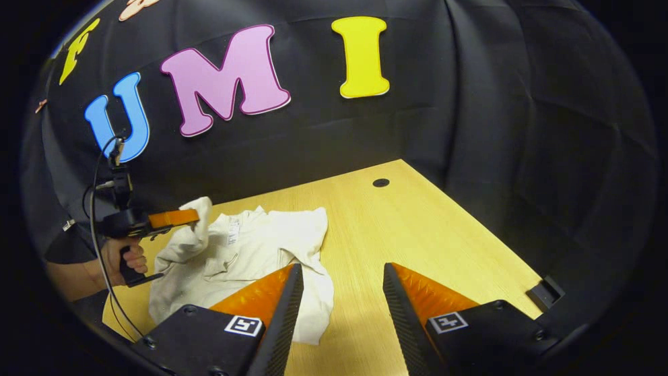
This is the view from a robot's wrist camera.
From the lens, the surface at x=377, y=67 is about 0.562 m away.
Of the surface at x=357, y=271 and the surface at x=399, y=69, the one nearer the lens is the surface at x=357, y=271.
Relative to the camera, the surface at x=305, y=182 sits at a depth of 0.776 m.
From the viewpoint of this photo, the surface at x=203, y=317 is 0.067 m away.
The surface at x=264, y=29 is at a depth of 0.419 m.
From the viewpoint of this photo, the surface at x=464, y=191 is 0.766 m away.
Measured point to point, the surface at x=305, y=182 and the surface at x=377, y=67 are 0.510 m apart.
